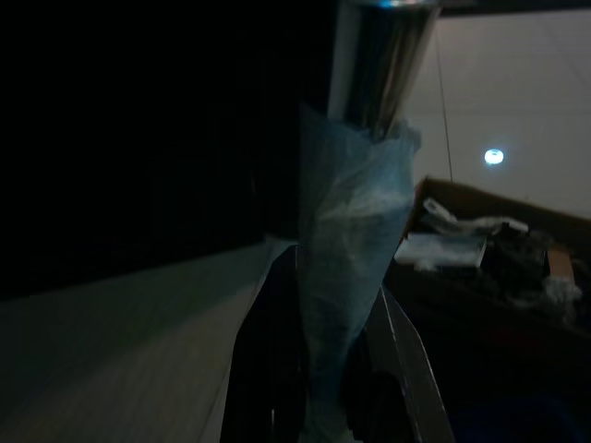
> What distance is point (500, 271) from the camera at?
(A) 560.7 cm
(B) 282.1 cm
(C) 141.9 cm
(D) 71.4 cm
D
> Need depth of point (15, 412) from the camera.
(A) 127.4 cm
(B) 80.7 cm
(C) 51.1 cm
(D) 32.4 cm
B
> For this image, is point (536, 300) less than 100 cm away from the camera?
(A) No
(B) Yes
B
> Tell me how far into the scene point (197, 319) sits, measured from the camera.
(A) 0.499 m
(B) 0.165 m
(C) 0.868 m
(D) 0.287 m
C
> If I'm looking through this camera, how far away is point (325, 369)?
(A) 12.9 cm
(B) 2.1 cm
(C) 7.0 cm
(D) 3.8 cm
C
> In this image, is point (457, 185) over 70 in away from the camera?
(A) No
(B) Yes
A
